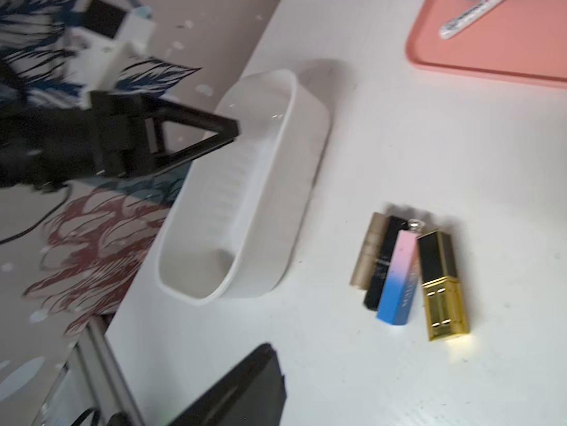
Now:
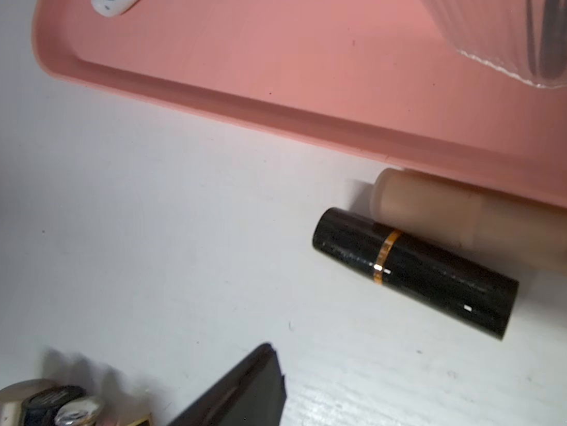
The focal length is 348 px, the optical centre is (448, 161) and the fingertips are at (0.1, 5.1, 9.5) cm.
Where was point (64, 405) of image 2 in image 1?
[409, 219]
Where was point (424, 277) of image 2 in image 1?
out of view
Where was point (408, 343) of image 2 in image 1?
out of view
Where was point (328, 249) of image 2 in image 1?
out of view
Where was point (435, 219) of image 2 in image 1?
out of view
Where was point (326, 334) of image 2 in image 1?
out of view
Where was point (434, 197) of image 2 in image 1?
out of view
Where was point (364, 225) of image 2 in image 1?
out of view
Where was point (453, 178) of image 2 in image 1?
out of view
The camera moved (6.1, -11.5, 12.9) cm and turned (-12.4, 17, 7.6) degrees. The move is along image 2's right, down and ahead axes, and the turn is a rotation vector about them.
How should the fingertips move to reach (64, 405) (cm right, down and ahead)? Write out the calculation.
In image 1: (409, 219)
Lens distortion: small
Corrected for the turn = (409, 219) rotated by (12.4, -17, -7.6) degrees = (303, 157)
Parallax in y = 157 − 405 = -248 px
Pixels from centre = 157 − 161 = -4 px
Depth = (focal length × move down − pixels from centre × move ahead) ÷ parallax = (348 × (-11.5) − (-4) × 12.9) ÷ (-248) = (-4002 − (-51.6)) ÷ (-248) = -3950.4 ÷ (-248) = 15.9 cm
Right of the camera ≈ -17.6 cm
Down from the camera ≈ 10.4 cm
From the fingertips = (right, down, depth) − fingertips = (-17.6, 10.4, 15.9) − (0.1, 5.1, 9.5) = (-17.7, 5.3, 6.4) cm
Would closing now pinch that exact spot? no
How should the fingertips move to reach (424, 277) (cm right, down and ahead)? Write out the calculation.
In image 1: out of view, so can't triangulate
Depth by eye ≈ 12.3 cm
Right of the camera ≈ -0.8 cm
Down from the camera ≈ 3.8 cm
From the fingertips = (right, down, depth) − fingertips = (-0.8, 3.8, 12.3) − (0.1, 5.1, 9.5) = (-0.9, -1.3, 2.8) cm
Would closing now pinch that exact spot? no
